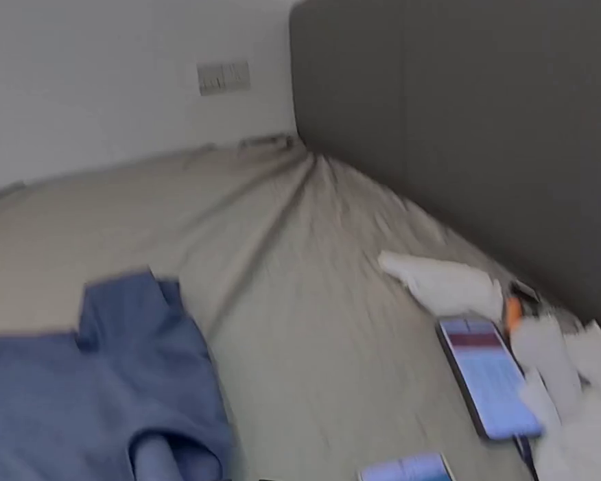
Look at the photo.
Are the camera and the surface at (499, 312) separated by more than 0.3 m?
Yes.
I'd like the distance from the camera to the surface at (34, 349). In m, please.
Roughly 0.378 m.
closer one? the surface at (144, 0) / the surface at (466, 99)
The surface at (466, 99).
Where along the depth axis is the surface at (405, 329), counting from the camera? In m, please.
Roughly 0.430 m.
